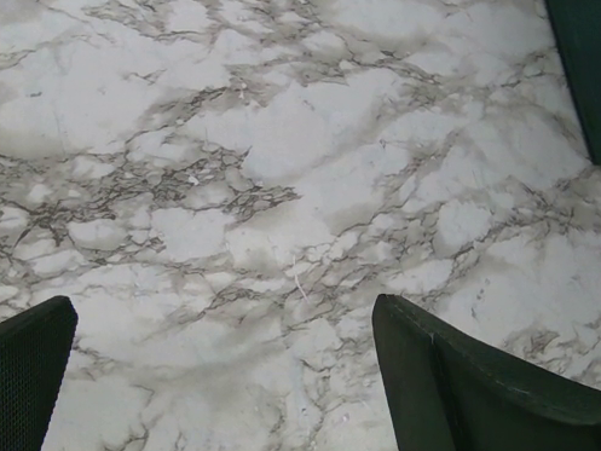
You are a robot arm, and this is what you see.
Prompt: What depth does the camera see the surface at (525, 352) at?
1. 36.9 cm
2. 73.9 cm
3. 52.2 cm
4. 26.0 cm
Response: 3.

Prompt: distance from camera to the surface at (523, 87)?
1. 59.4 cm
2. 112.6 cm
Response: 1.

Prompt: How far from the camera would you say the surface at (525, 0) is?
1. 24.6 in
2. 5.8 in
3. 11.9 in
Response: 1.

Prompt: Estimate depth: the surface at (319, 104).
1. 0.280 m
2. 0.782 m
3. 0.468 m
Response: 3.

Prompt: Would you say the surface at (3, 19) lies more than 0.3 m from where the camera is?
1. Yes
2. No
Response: 1.

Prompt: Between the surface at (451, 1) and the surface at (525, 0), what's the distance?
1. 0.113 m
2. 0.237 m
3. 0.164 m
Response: 1.

